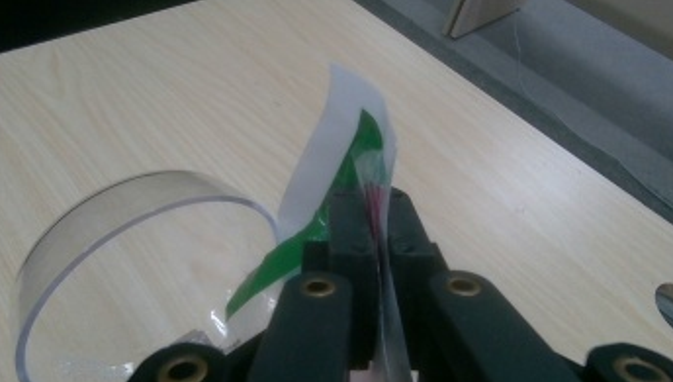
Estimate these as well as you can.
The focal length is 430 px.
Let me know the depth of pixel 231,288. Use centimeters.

28.3 cm from the camera.

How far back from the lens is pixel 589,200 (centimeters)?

Estimated at 39.8 cm.

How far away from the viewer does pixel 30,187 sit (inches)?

I'd estimate 11.8 in.

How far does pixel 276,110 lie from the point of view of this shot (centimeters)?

39.3 cm or so.

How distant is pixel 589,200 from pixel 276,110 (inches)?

It comes to 11.9 in.

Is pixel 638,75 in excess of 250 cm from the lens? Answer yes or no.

No.

